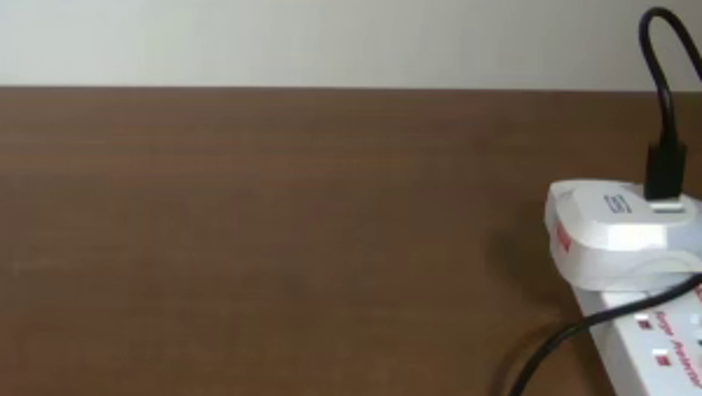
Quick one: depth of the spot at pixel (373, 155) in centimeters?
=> 53.0 cm
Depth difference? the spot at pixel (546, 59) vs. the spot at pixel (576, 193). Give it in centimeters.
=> 24.8 cm
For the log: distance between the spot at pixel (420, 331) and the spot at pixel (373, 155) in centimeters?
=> 18.1 cm
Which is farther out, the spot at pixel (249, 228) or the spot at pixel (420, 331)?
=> the spot at pixel (249, 228)
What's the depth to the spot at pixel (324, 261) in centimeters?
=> 42.0 cm
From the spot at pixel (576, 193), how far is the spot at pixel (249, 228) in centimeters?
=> 18.0 cm
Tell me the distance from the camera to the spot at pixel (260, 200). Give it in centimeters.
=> 47.4 cm
